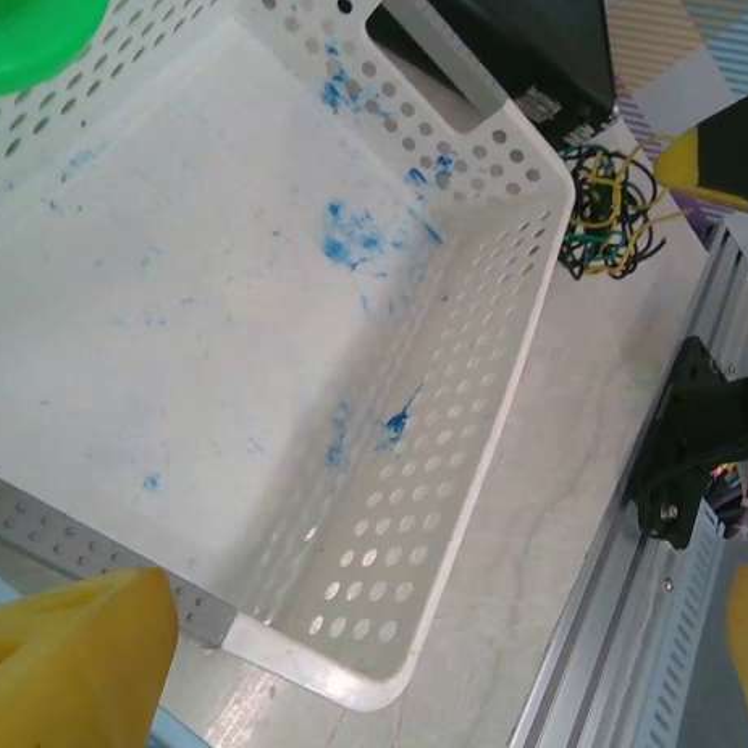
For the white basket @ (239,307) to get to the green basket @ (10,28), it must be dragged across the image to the left.
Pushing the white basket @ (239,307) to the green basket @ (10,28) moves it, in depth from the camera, closer
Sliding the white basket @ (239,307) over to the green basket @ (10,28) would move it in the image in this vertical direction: up.
